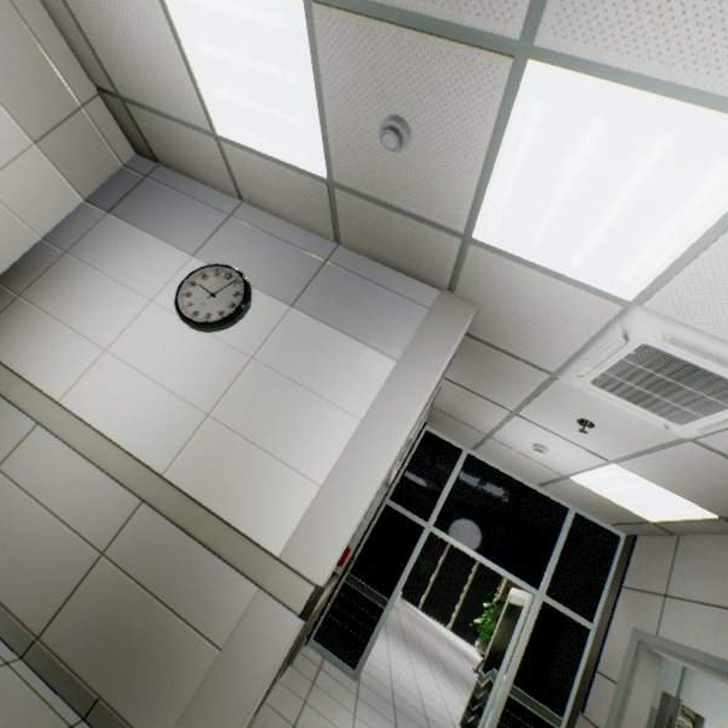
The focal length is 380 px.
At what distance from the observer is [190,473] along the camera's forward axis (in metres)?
2.45

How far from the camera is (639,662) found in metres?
3.91

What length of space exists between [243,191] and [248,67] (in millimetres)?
1143

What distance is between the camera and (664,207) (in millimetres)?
1676

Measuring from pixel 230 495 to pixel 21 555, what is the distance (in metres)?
1.29

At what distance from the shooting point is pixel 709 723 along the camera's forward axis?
14.0 ft

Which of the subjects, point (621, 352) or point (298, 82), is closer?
point (298, 82)

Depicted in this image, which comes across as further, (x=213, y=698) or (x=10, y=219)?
(x=10, y=219)

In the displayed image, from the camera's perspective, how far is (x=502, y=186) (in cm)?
199

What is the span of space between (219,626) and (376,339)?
2004 millimetres

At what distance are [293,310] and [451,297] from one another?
1195 mm

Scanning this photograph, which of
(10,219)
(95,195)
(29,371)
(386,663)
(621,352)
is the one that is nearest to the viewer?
(621,352)

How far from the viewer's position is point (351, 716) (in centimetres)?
370

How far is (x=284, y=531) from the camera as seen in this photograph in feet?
7.52

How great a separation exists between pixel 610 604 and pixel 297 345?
5090 millimetres

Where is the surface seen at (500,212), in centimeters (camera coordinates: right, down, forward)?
(74, -82, 212)

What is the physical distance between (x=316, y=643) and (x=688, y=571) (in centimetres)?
424

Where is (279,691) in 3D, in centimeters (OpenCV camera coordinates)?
(-75, 291, 334)

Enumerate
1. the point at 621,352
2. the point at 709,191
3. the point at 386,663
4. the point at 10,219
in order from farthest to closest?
1. the point at 386,663
2. the point at 10,219
3. the point at 621,352
4. the point at 709,191

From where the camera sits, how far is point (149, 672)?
2.02m

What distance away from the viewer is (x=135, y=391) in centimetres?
270

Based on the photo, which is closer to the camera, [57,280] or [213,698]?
[213,698]

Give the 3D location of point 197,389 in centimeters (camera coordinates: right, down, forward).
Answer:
(-118, 18, 269)
